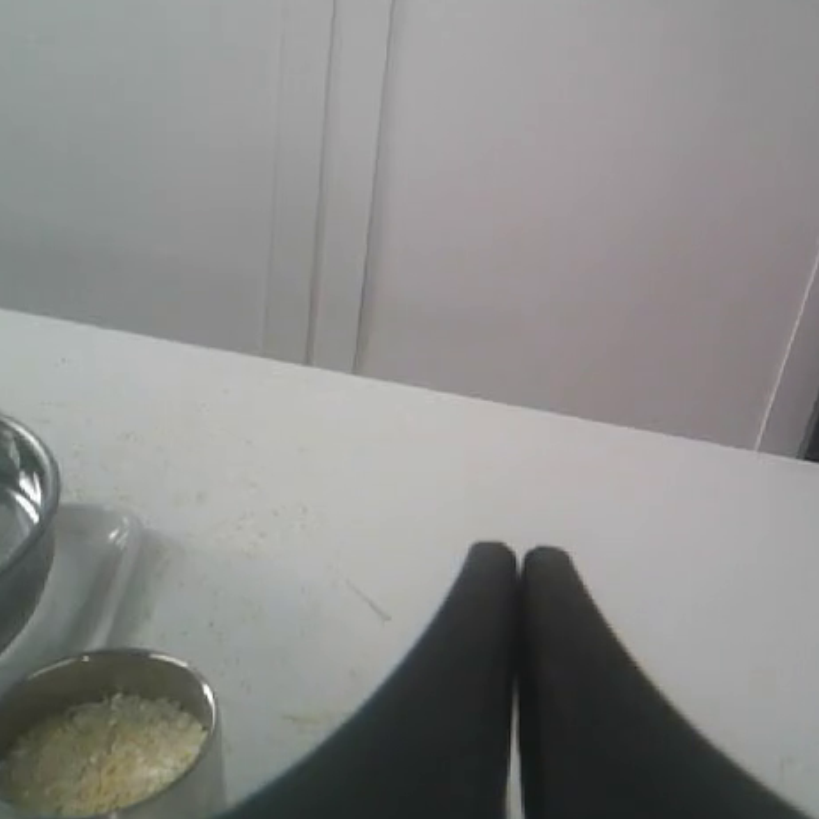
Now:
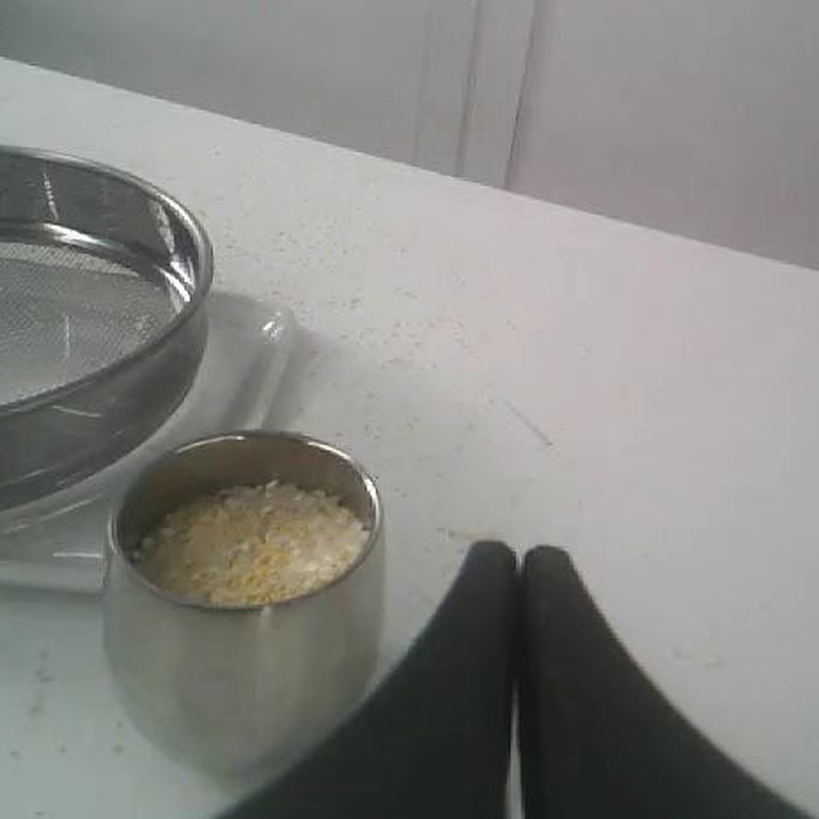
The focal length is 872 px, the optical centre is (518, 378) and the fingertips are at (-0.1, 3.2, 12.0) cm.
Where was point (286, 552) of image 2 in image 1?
[131, 760]
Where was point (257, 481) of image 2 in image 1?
[104, 695]
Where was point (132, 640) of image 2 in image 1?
out of view
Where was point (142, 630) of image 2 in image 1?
out of view
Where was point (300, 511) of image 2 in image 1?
[144, 719]
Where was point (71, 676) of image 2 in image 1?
out of view
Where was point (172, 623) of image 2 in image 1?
out of view
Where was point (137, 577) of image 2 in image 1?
out of view
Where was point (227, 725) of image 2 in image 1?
out of view
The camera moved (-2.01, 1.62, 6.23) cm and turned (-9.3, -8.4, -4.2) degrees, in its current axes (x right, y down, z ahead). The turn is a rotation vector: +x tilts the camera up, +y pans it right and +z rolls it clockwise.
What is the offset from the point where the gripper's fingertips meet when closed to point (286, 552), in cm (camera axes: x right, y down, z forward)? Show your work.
In image 1: (131, 760)
Lens distortion: small, but the point shifts too little to triangulate reliably
Depth ≈ 23.9 cm
Right of the camera = (x - centre x) × depth / focal length = (286 - 518) × 23.9 / 872 = -6.4 cm
Down from the camera = (y - centre y) × depth / focal length = (552 - 378) × 23.9 / 872 = 4.8 cm
From the fingertips = (right, down, depth) - fingertips = (-6.4, 4.8, 23.9) - (-0.1, 3.2, 12.0) = (-6.3, 1.6, 11.9) cm
If I closed now, would that point be between the fingertips? no
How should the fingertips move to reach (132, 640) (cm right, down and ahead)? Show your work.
In image 1: out of view, so can't triangulate
Depth ≈ 21.5 cm
Right of the camera = (x - centre x) × depth / focal length = (132 - 518) × 21.5 / 872 = -9.5 cm
Down from the camera = (y - centre y) × depth / focal length = (640 - 378) × 21.5 / 872 = 6.5 cm
From the fingertips = (right, down, depth) - fingertips = (-9.5, 6.5, 21.5) - (-0.1, 3.2, 12.0) = (-9.4, 3.3, 9.5) cm
If I closed now, would that point be between the fingertips? no
